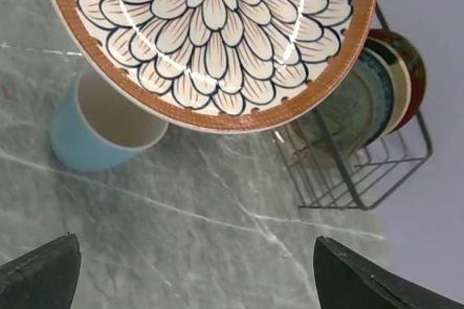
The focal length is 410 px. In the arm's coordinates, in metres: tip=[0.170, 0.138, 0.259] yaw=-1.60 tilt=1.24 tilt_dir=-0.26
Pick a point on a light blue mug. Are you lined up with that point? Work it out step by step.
Light blue mug: pixel (100, 130)
Where the gripper would land if lowered vertically: (37, 287)
Offset right in the image ≈ 0.011 m
Offset up in the image ≈ 0.110 m
Image right, in the arm's axes = (cos(yaw), sin(yaw)) = (cos(-1.60), sin(-1.60)) = (-0.029, -1.000)
Image up, in the arm's axes = (-sin(yaw), cos(yaw)) = (1.000, -0.029)
Move = offset right × image right + offset up × image up = 0.011 × (-0.029, -1.000) + 0.110 × (1.000, -0.029) = (0.110, -0.014) m
Target = tip + move = (0.170, 0.138) + (0.110, -0.014) = (0.280, 0.124) m
Length of the move = √(0.110² + (-0.014)²) = 0.111 m
Lined up (within 0.02 m)? 0.111 ≥ 0.02, so no
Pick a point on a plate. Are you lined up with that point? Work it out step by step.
Plate: pixel (225, 40)
Where the gripper would land if lowered vertically: (37, 287)
Offset right in the image ≈ 0.054 m
Offset up in the image ≈ 0.145 m
Image right, in the arm's axes = (cos(yaw), sin(yaw)) = (cos(-1.60), sin(-1.60)) = (-0.029, -1.000)
Image up, in the arm's axes = (-sin(yaw), cos(yaw)) = (1.000, -0.029)
Move = offset right × image right + offset up × image up = 0.054 × (-0.029, -1.000) + 0.145 × (1.000, -0.029) = (0.143, -0.058) m
Target = tip + move = (0.170, 0.138) + (0.143, -0.058) = (0.313, 0.080) m
Length of the move = √(0.143² + (-0.058)²) = 0.154 m
Lined up (within 0.02 m)? 0.154 ≥ 0.02, so no
